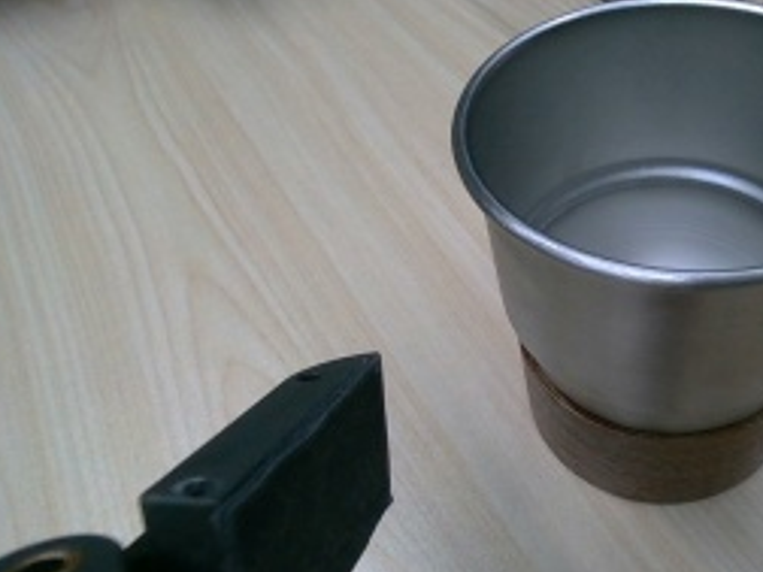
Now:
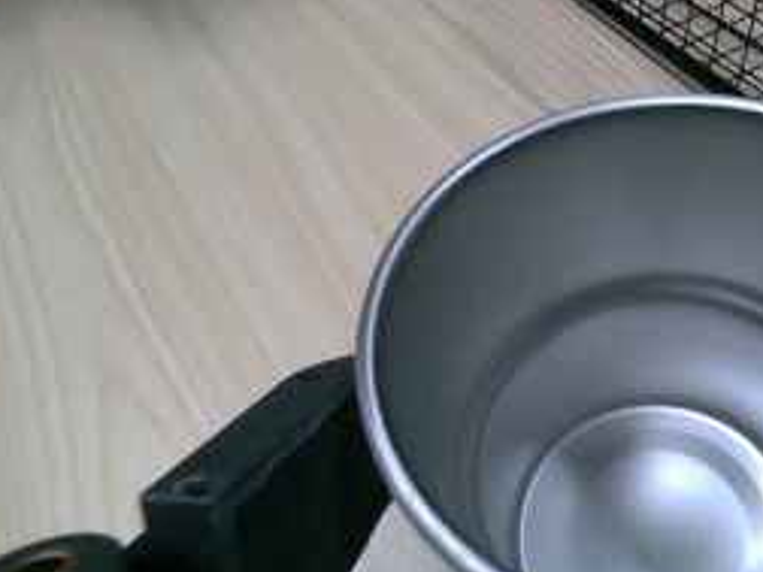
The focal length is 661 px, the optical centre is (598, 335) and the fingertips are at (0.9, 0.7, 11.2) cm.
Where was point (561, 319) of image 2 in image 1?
[586, 194]
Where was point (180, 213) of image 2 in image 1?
[247, 150]
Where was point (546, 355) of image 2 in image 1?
[572, 216]
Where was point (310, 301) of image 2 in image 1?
[363, 217]
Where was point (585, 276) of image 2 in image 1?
[605, 156]
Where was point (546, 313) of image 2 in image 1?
[572, 184]
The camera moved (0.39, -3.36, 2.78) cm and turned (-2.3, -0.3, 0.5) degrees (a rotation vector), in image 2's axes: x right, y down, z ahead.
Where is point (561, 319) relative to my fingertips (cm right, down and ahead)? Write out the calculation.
Same point in image 1: (586, 194)
Lens distortion: small
Without the rotation = (586, 194) rotated by (2.3, 0.3, -0.5) degrees = (588, 166)
Parallax in y = 166 - 319 = -153 px
Pixels from centre = 166 - 335 = -169 px
Depth = (focal length * move down - pixels from centre * move ahead) / parallax = (661 * (-3.36) - (-169) * 2.78) / (-153) = (-2220.96 - (-469.82)) / (-153) = -1751.14 / (-153) = 11.4 cm
Right of the camera = (x - centre x) * depth / focal length = (561 - 598) * 11.4 / 661 = -0.6 cm
Down from the camera = (y - centre y) * depth / focal length = (319 - 335) * 11.4 / 661 = -0.3 cm
From the fingertips = (right, down, depth) - fingertips = (-0.6, -0.3, 11.4) - (0.9, 0.7, 11.2) = (-1.5, -1.0, 0.2) cm
Between the fingers? yes
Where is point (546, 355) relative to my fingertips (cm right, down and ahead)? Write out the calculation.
Same point in image 1: (572, 216)
Lens distortion: small
Without the rotation = (572, 216) rotated by (2.3, 0.3, -0.5) degrees = (574, 189)
Parallax in y = 189 - 355 = -166 px
Pixels from centre = 189 - 335 = -146 px
Depth = (focal length * move down - pixels from centre * move ahead) / parallax = (661 * (-3.36) - (-146) * 2.78) / (-166) = (-2220.96 - (-405.88)) / (-166) = -1815.08 / (-166) = 10.9 cm
Right of the camera = (x - centre x) * depth / focal length = (546 - 598) * 10.9 / 661 = -0.9 cm
Down from the camera = (y - centre y) * depth / focal length = (355 - 335) * 10.9 / 661 = 0.3 cm
From the fingertips = (right, down, depth) - fingertips = (-0.9, 0.3, 10.9) - (0.9, 0.7, 11.2) = (-1.8, -0.4, -0.3) cm
Between the fingers? yes
